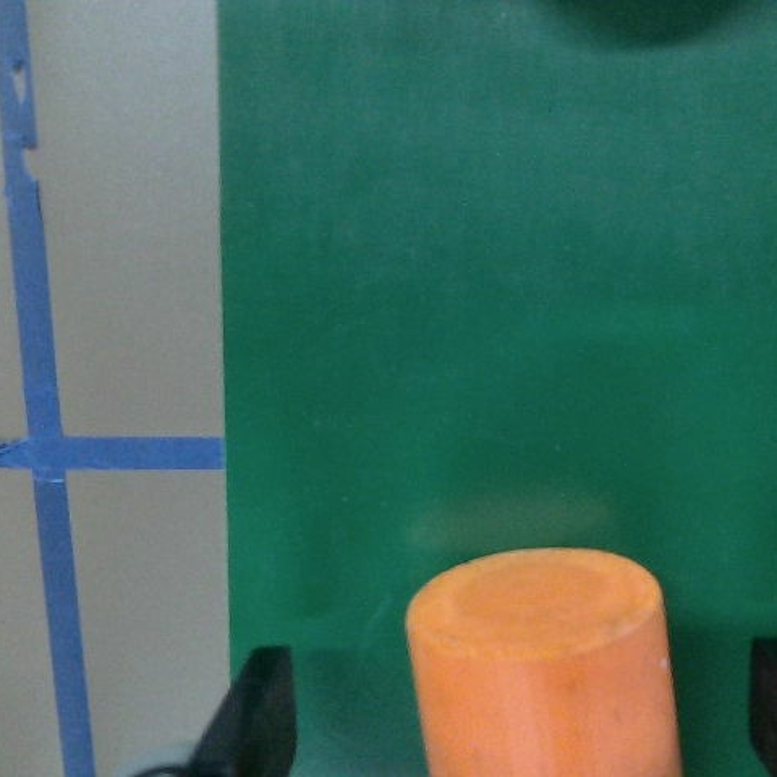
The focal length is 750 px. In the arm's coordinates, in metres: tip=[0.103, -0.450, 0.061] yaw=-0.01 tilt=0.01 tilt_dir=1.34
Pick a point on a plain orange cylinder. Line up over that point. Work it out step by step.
Plain orange cylinder: pixel (539, 648)
Where the gripper would land: (516, 659)
Error right in the image ≈ 0.002 m
Error up in the image ≈ 0.020 m
Image right, in the arm's axes = (cos(yaw), sin(yaw)) = (cos(-0.01), sin(-0.01)) = (1.000, -0.010)
Image up, in the arm's axes = (-sin(yaw), cos(yaw)) = (0.010, 1.000)
Move = error right · image right + error up · image up = 0.002 · (1.000, -0.010) + 0.020 · (0.010, 1.000) = (0.002, 0.020) m
New position = tip + move = (0.103, -0.450) + (0.002, 0.020) = (0.105, -0.430) m
Length of the move = √(0.002² + 0.020²) = 0.02010 m
Lined up before the move (within 0.02 m)? 0.02010 ≥ 0.02, so no
